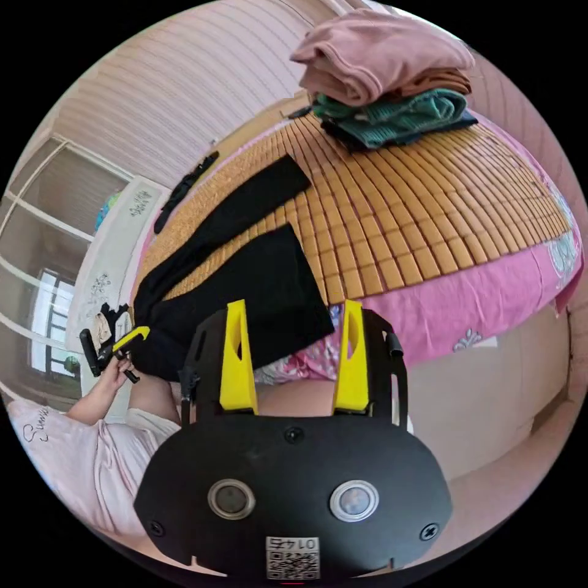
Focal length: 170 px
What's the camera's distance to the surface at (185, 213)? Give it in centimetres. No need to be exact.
71

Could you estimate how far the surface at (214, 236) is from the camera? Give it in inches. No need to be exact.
16

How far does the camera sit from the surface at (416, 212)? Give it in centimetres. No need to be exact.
18

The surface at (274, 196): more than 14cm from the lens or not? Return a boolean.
true

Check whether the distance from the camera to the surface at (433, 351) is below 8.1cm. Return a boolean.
false

